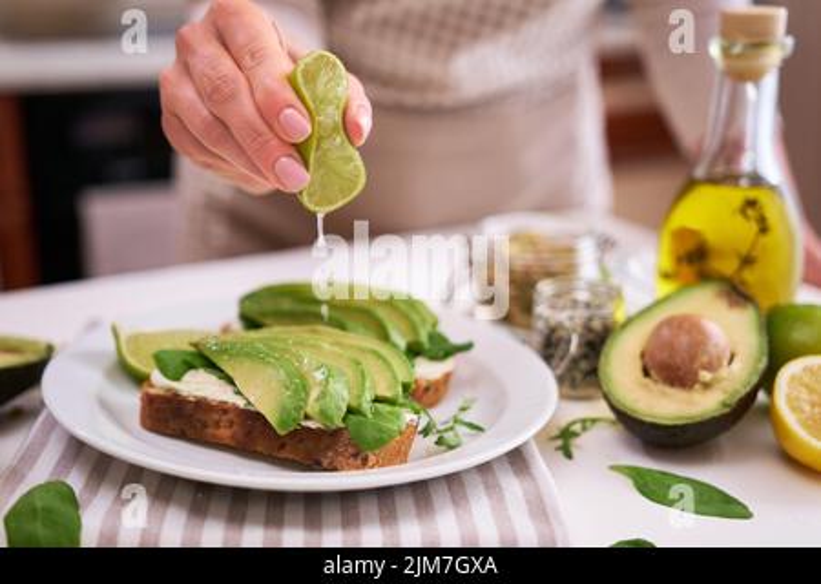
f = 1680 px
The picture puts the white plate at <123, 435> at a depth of 801 millimetres.
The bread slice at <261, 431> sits 788 millimetres from the camera.
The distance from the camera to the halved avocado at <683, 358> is 826 millimetres.
